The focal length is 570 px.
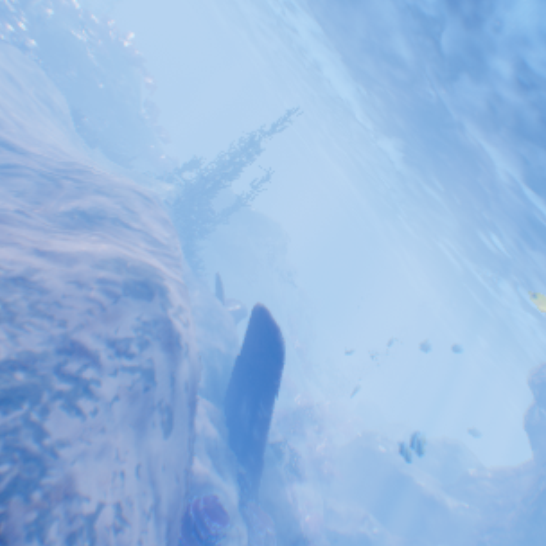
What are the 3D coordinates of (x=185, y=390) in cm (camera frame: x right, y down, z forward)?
(-131, 171, 948)

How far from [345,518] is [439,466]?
8175mm

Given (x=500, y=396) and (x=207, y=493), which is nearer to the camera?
(x=207, y=493)

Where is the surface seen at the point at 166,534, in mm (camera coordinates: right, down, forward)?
(-1415, 3427, 8733)

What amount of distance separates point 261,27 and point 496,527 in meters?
35.0

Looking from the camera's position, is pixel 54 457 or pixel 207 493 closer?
pixel 54 457

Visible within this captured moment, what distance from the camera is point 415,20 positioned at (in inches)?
676

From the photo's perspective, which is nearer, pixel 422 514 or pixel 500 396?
pixel 422 514

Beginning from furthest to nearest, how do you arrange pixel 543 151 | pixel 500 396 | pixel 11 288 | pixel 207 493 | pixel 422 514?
pixel 500 396 → pixel 422 514 → pixel 543 151 → pixel 207 493 → pixel 11 288

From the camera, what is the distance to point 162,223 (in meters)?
13.8

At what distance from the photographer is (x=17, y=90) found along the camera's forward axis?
1950cm

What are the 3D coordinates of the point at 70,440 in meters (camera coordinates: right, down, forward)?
(-2.24, 1.78, 7.05)

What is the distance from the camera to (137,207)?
13.6 metres

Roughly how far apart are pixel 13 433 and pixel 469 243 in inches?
1168

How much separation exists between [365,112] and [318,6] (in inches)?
321

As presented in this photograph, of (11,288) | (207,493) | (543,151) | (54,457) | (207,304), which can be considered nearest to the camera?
(54,457)

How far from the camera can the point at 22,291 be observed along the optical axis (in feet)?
26.3

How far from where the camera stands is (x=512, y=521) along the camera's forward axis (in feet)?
71.0

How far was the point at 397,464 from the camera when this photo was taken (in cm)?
2765

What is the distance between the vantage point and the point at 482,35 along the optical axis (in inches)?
562

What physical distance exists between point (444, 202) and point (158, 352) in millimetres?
25119

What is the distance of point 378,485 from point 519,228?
43.5ft

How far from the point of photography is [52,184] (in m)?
13.0
